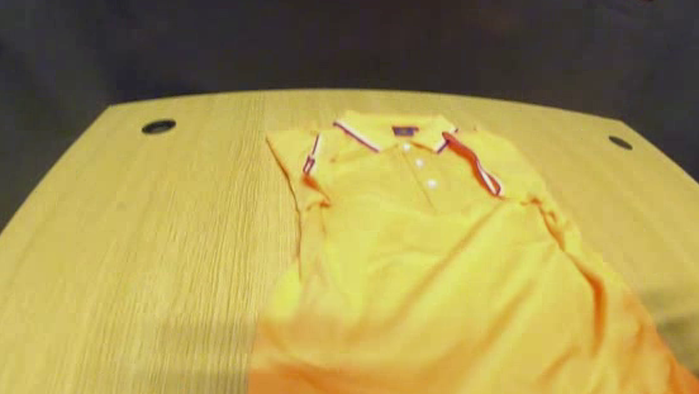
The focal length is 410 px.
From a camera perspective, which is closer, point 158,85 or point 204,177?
point 204,177

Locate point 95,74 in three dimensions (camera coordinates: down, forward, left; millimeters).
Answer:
(-282, 608, 443)

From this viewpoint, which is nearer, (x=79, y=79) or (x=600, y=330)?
(x=600, y=330)

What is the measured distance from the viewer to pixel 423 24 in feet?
2.214

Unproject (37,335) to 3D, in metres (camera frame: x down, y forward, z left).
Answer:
(0.114, 0.235, 0.249)

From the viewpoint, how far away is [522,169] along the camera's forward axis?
1.695 ft

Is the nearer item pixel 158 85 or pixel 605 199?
pixel 605 199

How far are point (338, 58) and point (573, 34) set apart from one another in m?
0.477

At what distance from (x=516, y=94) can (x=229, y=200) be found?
0.668 meters

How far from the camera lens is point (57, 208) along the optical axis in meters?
0.394

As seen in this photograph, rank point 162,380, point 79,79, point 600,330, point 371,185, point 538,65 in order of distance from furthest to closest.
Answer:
point 538,65 > point 79,79 > point 371,185 > point 600,330 > point 162,380

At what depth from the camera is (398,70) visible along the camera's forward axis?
73.2 cm

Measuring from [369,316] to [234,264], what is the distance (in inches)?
4.91

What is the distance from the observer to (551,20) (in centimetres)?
66.2

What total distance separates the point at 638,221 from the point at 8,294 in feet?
2.410

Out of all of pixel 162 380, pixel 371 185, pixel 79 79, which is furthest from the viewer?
pixel 79 79

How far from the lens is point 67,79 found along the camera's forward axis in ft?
1.920

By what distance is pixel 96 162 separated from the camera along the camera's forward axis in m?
0.496

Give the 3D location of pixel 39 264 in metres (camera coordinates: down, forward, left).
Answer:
(0.060, 0.307, 0.301)

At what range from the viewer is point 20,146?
58.1cm

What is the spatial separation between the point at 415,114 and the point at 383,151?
193mm

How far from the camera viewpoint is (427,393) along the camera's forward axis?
229 millimetres

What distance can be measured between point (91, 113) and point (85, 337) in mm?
590
